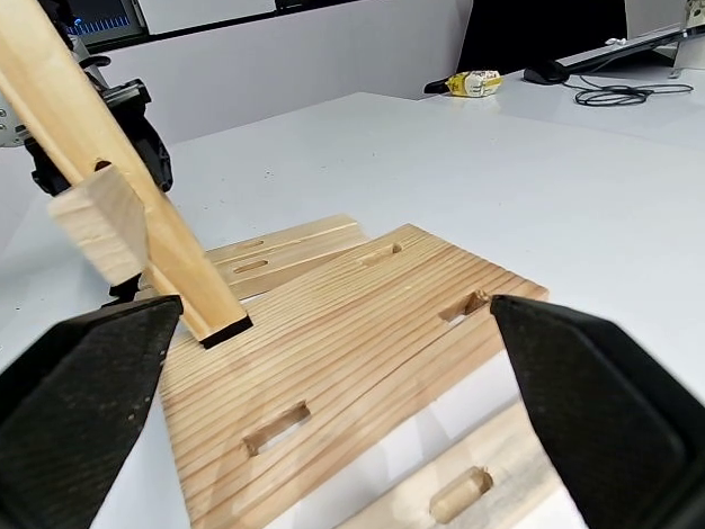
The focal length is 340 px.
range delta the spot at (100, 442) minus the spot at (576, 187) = -29.8 cm
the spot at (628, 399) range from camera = 5.3 cm
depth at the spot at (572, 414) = 6.4 cm
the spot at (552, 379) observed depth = 7.0 cm
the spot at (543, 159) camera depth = 42.5 cm
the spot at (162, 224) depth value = 19.6 cm
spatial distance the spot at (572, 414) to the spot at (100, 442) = 8.9 cm
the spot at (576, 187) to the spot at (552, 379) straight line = 35.9 cm
